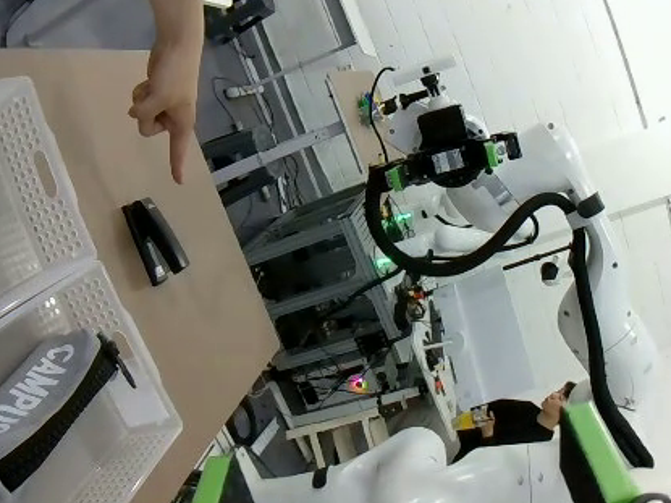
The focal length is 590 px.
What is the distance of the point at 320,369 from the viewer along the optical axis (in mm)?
2817

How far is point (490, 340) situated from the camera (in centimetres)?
269.1

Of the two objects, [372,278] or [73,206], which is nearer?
[73,206]

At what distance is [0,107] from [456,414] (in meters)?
2.625

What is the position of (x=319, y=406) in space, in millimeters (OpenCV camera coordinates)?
(-84, 752, 2782)

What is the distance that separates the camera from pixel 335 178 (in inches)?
154.35

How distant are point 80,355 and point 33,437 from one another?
0.351 ft

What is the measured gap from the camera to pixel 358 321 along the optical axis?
287.4 cm

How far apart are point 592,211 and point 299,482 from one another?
63.9cm

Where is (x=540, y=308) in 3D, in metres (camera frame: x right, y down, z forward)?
(1.453, 0.395, 3.971)

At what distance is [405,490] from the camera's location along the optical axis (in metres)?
0.846

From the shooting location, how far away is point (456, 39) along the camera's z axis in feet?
12.163

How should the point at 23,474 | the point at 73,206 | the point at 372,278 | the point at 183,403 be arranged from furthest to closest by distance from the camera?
1. the point at 372,278
2. the point at 183,403
3. the point at 73,206
4. the point at 23,474

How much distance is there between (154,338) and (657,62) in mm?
3894

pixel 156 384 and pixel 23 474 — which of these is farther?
pixel 156 384

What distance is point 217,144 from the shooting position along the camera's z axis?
261.2 centimetres

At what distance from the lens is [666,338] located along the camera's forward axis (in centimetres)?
402.7

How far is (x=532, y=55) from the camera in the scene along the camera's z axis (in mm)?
3634

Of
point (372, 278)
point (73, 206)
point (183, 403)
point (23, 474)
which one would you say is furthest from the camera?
point (372, 278)

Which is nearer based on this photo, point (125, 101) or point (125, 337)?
point (125, 337)

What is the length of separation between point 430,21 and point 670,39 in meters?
1.662

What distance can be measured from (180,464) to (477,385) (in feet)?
7.479

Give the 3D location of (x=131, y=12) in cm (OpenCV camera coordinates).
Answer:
(-97.5, -113.6, 252.2)
